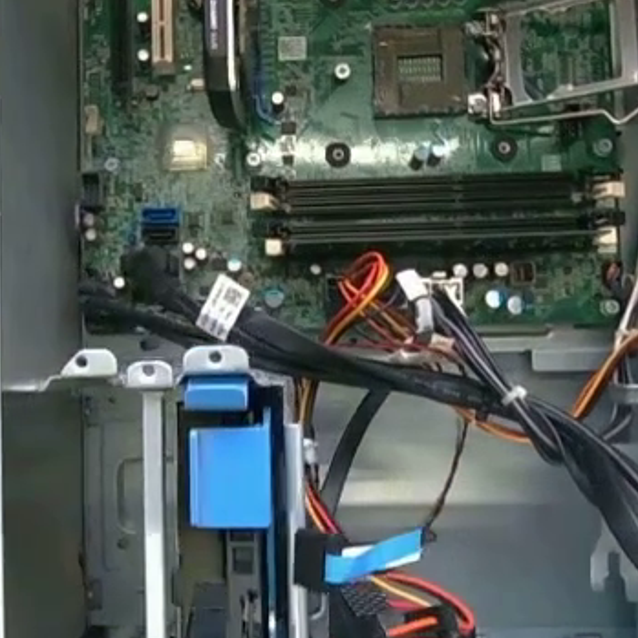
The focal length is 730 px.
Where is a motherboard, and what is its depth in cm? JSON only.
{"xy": [286, 59], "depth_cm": 33.7}
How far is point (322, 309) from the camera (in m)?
0.330
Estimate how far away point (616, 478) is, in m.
0.235
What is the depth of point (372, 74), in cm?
33.4
